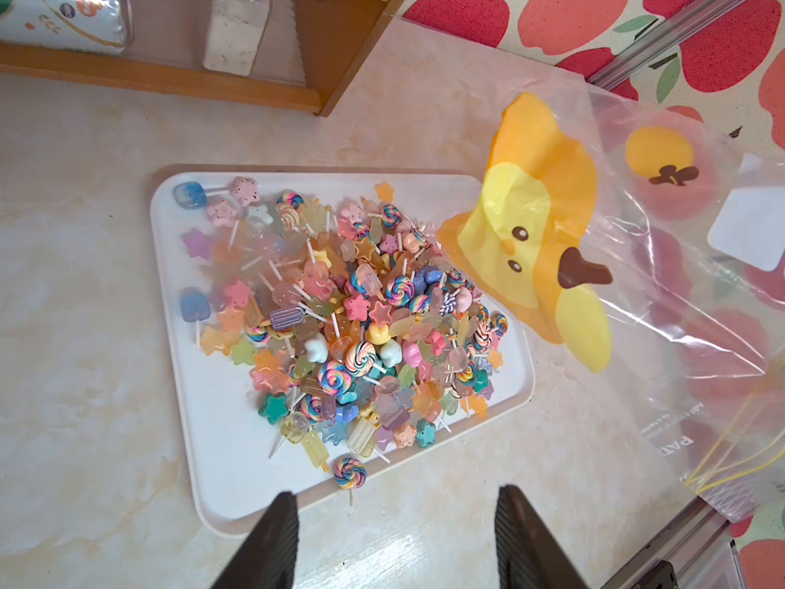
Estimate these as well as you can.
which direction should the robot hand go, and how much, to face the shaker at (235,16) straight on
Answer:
left 11.4 cm / up 12.0 cm
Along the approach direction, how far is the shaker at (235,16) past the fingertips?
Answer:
28.3 cm
